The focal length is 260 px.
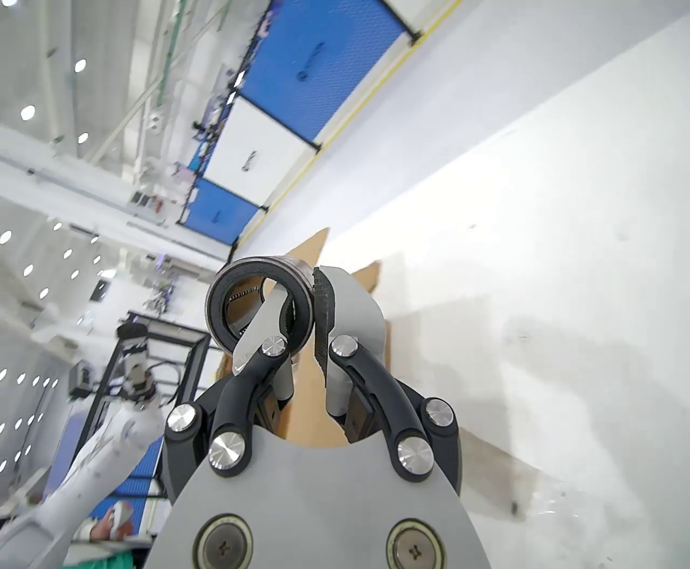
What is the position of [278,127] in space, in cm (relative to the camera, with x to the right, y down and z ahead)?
(-56.0, -175.6, 299.6)

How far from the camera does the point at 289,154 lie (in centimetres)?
328.8

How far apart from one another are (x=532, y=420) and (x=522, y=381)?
0.036 m

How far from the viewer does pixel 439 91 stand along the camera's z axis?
5.475ft

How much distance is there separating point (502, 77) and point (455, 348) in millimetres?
1637

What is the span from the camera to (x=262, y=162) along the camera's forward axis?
3.426m

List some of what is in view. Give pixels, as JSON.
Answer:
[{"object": "dark metal cylinder", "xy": [217, 307]}]

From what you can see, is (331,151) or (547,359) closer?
(547,359)

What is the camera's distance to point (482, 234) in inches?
13.77

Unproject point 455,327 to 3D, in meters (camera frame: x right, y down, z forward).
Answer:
(0.170, 0.066, 0.339)

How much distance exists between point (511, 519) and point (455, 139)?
1634 mm

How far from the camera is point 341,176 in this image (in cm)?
250.6

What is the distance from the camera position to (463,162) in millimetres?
418

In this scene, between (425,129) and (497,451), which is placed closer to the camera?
(497,451)

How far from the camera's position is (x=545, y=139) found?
31.4 cm

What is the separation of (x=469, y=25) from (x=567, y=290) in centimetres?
235.5

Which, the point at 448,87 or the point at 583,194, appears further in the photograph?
the point at 448,87

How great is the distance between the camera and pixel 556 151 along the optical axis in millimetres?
299
